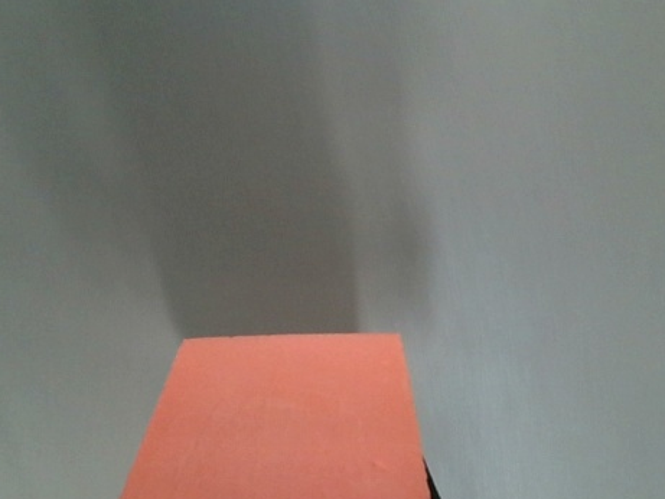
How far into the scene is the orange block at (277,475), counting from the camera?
Roughly 11.5 cm
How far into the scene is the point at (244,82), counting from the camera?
Roughly 20.6 cm
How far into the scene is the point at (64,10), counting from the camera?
Roughly 20.5 cm
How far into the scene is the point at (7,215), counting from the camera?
Roughly 21.8 cm
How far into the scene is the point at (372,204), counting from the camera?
Roughly 21.2 cm
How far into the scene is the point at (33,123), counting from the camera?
Roughly 21.2 cm
